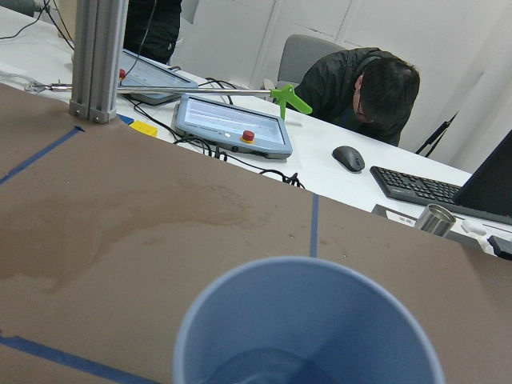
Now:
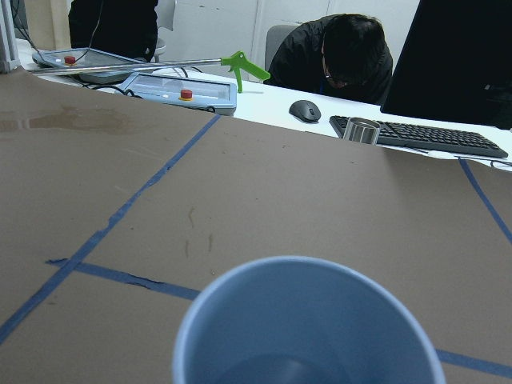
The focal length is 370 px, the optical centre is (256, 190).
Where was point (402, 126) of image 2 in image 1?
[434, 183]
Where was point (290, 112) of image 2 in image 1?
[334, 156]
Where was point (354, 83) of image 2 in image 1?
[383, 124]
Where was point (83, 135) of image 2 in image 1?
[220, 231]
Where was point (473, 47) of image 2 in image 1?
out of view
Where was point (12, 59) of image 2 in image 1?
[111, 109]
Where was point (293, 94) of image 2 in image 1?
[330, 131]
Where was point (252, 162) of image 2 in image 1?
[373, 270]
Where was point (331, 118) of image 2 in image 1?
[373, 168]
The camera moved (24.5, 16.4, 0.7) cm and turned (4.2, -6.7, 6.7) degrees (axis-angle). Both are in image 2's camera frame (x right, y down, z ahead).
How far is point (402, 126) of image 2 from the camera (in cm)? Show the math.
In image 1: (434, 183)
Lens distortion: small
Corrected for the turn = (434, 183) rotated by (-4.2, 6.7, -6.7) degrees = (490, 186)
Parallax in x = 490 - 402 = 88 px
Pixels from centre = 490 - 256 = 234 px
Depth = (focal length * move right - pixels from centre * move ahead) / parallax = (370 * 24.5 - 234 * 0.7) / 88 = (9065 - 163.8) / 88 = 8901.2 / 88 = 101.2 cm
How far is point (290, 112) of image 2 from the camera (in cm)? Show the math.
In image 1: (334, 156)
Lens distortion: small
Corrected for the turn = (334, 156) rotated by (-4.2, 6.7, -6.7) degrees = (377, 171)
Parallax in x = 377 - 290 = 87 px
Pixels from centre = 377 - 256 = 121 px
Depth = (focal length * move right - pixels from centre * move ahead) / parallax = (370 * 24.5 - 121 * 0.7) / 87 = (9065 - 84.7) / 87 = 8980.3 / 87 = 103.2 cm
